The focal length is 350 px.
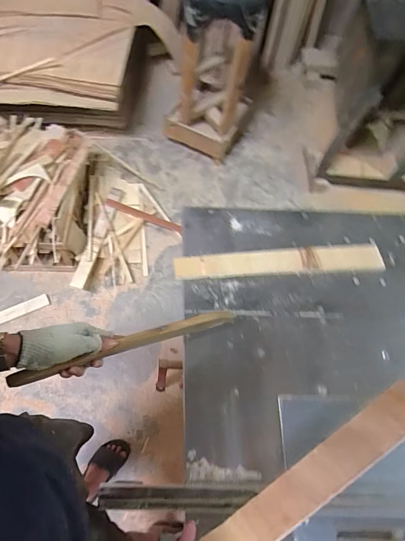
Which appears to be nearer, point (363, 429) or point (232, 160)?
point (363, 429)

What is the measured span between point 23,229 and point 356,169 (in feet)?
4.71

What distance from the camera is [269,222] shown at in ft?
2.91

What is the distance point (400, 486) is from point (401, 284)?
0.43 m

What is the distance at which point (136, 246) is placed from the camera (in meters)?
1.58

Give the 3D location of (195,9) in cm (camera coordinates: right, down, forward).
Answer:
(-4.4, -86.5, 133.3)

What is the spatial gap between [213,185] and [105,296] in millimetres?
719

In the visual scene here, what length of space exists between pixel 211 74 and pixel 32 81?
898 mm

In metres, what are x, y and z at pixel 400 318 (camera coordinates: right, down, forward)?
(0.421, 0.115, 0.817)

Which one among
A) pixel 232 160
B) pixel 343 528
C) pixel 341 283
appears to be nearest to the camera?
pixel 343 528

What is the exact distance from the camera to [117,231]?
62.44 inches

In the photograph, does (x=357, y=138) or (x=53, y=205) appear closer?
(x=53, y=205)

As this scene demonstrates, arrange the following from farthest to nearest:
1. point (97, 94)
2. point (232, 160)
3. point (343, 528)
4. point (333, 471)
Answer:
1. point (232, 160)
2. point (97, 94)
3. point (343, 528)
4. point (333, 471)

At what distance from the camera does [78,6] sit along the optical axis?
1779mm

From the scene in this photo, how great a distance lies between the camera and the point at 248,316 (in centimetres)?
76.5

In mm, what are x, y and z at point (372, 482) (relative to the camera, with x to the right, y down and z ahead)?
(299, 385, 620)

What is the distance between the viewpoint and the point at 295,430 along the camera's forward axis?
2.168 feet

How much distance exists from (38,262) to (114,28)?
114.9cm

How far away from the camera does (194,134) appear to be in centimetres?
177.4

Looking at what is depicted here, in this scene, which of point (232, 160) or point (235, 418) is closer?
point (235, 418)

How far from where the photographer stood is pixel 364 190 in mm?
1733

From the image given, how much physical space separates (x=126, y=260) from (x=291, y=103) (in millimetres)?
1139

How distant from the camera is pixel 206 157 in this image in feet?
5.82
